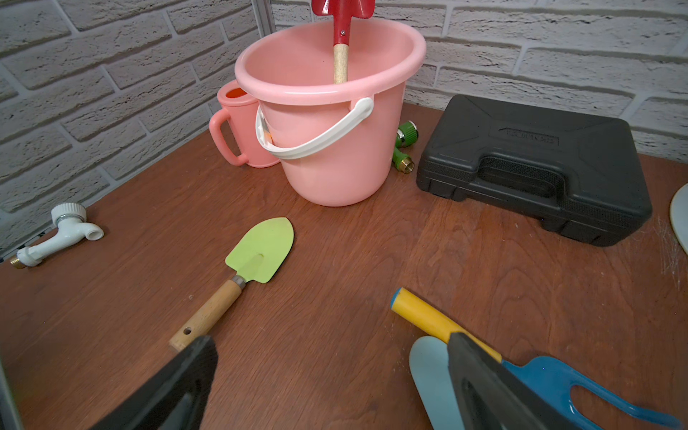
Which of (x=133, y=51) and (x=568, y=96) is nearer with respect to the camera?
(x=568, y=96)

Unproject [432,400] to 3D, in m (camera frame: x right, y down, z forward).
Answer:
(0.085, 0.151, 0.207)

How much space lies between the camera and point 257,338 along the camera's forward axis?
10.50 inches

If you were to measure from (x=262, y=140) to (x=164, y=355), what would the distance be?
256mm

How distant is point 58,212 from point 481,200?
0.662 metres

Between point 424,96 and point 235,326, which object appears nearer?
point 235,326

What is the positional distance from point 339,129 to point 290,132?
0.207ft

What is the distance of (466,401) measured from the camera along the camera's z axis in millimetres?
84

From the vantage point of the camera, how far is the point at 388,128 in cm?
28.8

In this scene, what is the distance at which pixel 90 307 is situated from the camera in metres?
0.316

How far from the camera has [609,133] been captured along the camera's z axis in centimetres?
31.4

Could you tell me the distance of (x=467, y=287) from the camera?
27.5cm

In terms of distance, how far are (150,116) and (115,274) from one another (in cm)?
35.9

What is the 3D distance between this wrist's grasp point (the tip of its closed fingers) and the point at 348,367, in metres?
0.172

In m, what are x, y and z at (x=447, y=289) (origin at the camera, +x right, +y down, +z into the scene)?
(0.131, 0.082, 0.277)

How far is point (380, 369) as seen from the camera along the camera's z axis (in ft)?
0.771

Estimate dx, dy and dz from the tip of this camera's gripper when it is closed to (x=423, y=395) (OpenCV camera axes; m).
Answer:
(0.076, 0.097, 0.113)

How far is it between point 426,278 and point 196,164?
1.520 feet

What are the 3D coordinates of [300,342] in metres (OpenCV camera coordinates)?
(-0.037, 0.130, 0.260)

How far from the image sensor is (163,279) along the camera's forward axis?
32.9 centimetres

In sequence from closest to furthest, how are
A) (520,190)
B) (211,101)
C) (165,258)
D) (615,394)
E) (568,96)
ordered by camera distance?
(615,394) → (520,190) → (165,258) → (568,96) → (211,101)

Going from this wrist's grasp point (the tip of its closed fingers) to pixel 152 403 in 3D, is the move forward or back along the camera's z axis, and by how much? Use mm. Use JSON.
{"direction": "back", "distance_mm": 31}

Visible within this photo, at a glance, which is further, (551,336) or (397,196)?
(397,196)

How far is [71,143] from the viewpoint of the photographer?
461 mm

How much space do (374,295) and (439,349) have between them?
0.268ft

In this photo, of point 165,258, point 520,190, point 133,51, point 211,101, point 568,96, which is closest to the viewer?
point 520,190

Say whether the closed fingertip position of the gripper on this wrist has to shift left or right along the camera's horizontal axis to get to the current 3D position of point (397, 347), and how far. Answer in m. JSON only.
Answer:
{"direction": "right", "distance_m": 0.064}
